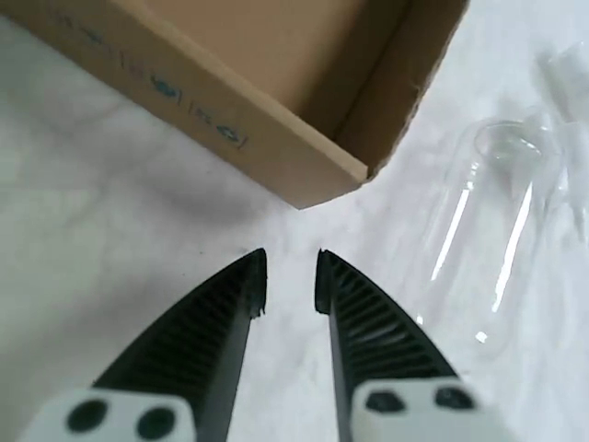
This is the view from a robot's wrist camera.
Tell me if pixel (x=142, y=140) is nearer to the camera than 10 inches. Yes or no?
Yes.
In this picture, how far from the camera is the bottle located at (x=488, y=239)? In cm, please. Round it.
25 centimeters.
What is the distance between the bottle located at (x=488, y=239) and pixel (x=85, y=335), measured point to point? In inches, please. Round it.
9 inches.
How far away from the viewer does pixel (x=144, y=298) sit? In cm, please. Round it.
17 centimeters.
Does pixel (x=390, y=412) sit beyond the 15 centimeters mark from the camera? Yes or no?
No.
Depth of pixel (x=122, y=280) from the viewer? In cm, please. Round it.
17 centimeters.
